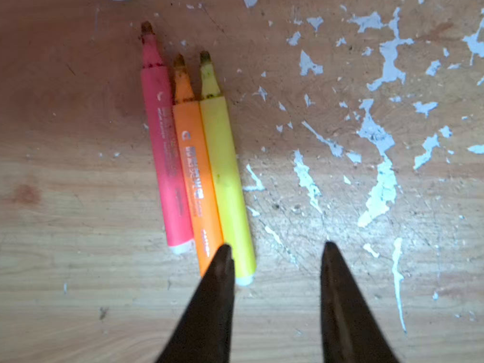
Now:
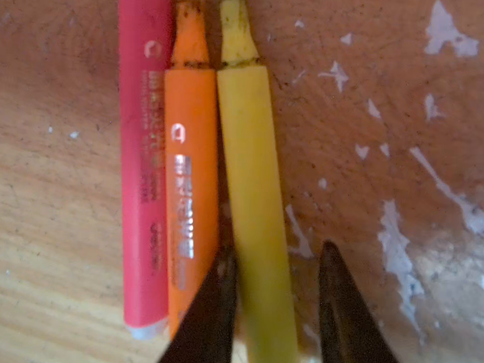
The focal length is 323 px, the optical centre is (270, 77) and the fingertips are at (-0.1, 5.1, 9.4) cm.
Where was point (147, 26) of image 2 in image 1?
[157, 85]
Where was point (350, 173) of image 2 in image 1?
[275, 141]
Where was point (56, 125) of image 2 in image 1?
[104, 151]
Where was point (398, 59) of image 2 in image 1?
[289, 80]
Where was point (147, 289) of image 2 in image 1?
[179, 223]
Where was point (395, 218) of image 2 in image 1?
[300, 158]
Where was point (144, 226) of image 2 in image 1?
[172, 190]
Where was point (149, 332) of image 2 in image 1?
[185, 246]
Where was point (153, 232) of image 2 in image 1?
[178, 192]
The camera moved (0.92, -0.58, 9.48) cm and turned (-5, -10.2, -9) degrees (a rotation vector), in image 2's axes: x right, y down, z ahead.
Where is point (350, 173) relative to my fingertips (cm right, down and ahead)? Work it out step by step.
Match in image 1: (275, 141)
Lens distortion: small
With the camera's turn undone = (275, 141) rotated by (5, 10.2, 9) degrees = (325, 117)
Parallax in y = 117 - 173 = -56 px
Pixels from centre = 117 - 77 = 40 px
Depth = (focal length · move down - pixels from centre · move ahead) / parallax = (323 · (-0.58) - 40 · 9.48) / (-56) = (-187.34 - 379.2) / (-56) = -566.54 / (-56) = 10.1 cm
Right of the camera ≈ 2.5 cm
Down from the camera ≈ 2.8 cm
Offset = (right, down, depth) - fingertips = (2.5, 2.8, 10.1) - (-0.1, 5.1, 9.4) = (2.6, -2.3, 0.7) cm
Between the fingers? no
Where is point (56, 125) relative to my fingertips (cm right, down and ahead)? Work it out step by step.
Match in image 1: (104, 151)
Lens distortion: small
With the camera's turn undone = (104, 151) rotated by (5, 10.2, 9) degrees = (166, 97)
Parallax in x = 166 - 56 = 110 px
Pixels from centre = 166 - 270 = -104 px
Depth = (focal length · move right - pixels from centre · move ahead) / parallax = (323 · 0.92 - (-104) · 9.48) / 110 = (297.16 - (-985.92)) / 110 = 1283.08 / 110 = 11.7 cm
Right of the camera = (x - centre x) · depth / focal length = (56 - 270) · 11.7 / 323 = -7.8 cm
Down from the camera = (y - centre y) · depth / focal length = (125 - 77) · 11.7 / 323 = 1.7 cm
Offset = (right, down, depth) - fingertips = (-7.8, 1.7, 11.7) - (-0.1, 5.1, 9.4) = (-7.7, -3.4, 2.3) cm
Between the fingers? no
